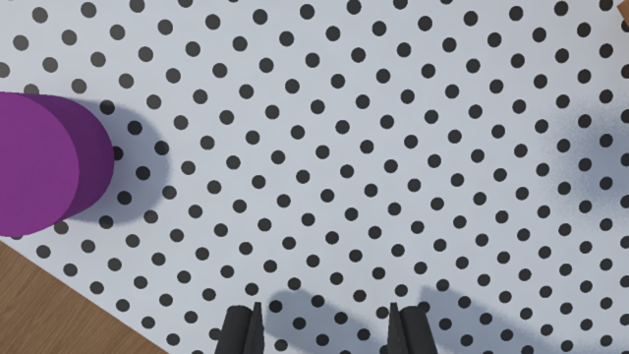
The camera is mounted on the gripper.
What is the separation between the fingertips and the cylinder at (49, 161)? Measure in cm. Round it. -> 9 cm.
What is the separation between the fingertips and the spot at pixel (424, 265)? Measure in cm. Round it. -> 4 cm.
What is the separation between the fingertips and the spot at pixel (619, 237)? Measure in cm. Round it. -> 11 cm.
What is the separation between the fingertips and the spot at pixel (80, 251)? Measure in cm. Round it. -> 9 cm.
